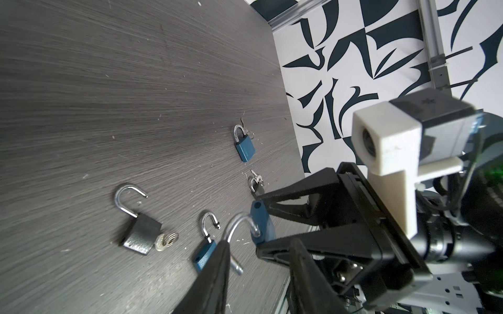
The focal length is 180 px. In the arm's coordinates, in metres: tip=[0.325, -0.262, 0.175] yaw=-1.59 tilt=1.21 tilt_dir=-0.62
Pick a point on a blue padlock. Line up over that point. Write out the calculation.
Blue padlock: at (245, 147)
Spot straight below the gripper: (126, 244)
Error right in the picture ≈ 0.174 m
Error up in the picture ≈ 0.159 m
Picture right, in the arm's axes = (cos(yaw), sin(yaw)) = (cos(-1.59), sin(-1.59)) = (-0.019, -1.000)
Picture up, in the arm's axes = (-sin(yaw), cos(yaw)) = (1.000, -0.019)
Move = error right × picture right + error up × picture up = 0.174 × (-0.019, -1.000) + 0.159 × (1.000, -0.019) = (0.156, -0.177) m
Target = tip + move = (0.325, -0.262) + (0.156, -0.177) = (0.481, -0.439) m
Distance to move = √(0.156² + (-0.177)²) = 0.236 m
Lined up already (within 0.02 m)? 0.236 ≥ 0.02, so no
